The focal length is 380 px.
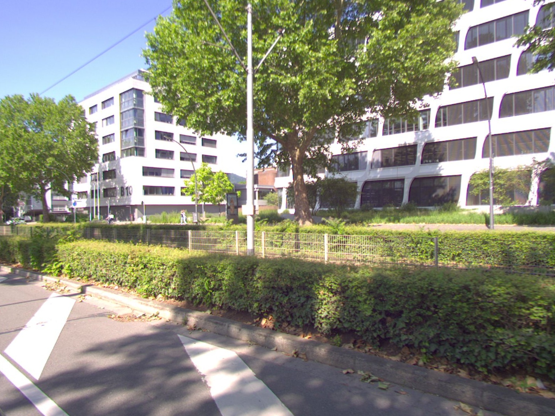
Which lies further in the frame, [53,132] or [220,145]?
[220,145]

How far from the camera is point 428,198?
39.7 metres

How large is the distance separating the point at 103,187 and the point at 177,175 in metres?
14.5

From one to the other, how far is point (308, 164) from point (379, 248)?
16.9 meters

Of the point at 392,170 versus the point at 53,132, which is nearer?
the point at 392,170

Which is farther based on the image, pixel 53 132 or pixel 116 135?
pixel 116 135

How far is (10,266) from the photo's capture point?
1162 cm

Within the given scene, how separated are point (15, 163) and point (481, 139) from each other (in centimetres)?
5780

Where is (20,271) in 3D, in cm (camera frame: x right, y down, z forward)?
(-748, 179, 1086)

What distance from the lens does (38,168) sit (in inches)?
2085

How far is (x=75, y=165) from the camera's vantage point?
58.6 meters

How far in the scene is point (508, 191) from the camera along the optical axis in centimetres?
2852

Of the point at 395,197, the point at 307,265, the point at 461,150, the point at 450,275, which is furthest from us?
the point at 395,197

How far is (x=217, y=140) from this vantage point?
7861 cm

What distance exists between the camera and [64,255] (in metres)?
8.91

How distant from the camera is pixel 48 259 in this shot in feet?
30.5

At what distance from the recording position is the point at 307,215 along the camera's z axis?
27.9 m

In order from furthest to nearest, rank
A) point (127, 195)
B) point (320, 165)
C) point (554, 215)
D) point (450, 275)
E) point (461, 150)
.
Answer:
point (127, 195) > point (461, 150) > point (320, 165) > point (554, 215) > point (450, 275)

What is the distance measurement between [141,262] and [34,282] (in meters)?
4.62

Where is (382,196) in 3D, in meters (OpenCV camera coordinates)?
(12.04, -1.27, 43.09)

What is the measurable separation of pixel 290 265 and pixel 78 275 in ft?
17.8

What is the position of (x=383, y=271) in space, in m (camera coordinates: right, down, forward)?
(2.54, 1.48, 8.98)

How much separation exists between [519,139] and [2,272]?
3912cm
